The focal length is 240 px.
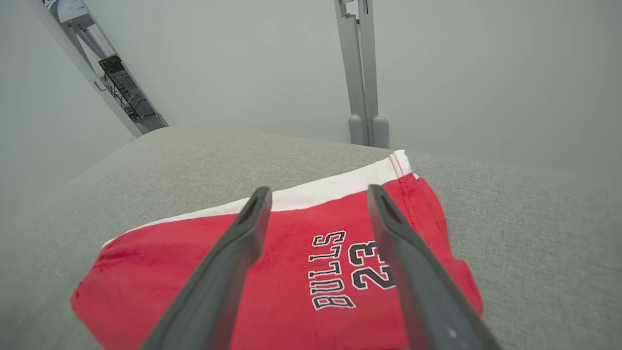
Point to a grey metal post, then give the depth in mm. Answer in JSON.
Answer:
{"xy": [353, 73], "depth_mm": 573}

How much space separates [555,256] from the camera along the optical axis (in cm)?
17.1

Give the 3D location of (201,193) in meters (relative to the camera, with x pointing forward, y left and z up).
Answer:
(0.320, 0.144, -0.026)

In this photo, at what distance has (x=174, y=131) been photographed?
545mm

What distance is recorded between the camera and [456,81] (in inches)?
18.85

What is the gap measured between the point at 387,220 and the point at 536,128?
1.879ft

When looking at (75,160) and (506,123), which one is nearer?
(506,123)

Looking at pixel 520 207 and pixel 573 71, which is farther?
pixel 573 71

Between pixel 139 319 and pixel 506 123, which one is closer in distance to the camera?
pixel 139 319

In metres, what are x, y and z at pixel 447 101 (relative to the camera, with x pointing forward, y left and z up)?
(0.512, -0.296, 0.156)

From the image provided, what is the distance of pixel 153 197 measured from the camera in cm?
33.9

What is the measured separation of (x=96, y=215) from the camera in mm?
344

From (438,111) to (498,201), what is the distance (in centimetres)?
37.2

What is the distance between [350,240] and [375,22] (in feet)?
1.540

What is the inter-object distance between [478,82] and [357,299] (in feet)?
1.626

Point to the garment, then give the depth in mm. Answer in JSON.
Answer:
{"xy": [291, 262], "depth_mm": 194}

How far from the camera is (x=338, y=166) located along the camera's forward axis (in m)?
0.310

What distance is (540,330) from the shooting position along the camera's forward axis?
0.140 m

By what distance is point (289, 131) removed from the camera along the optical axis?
816mm
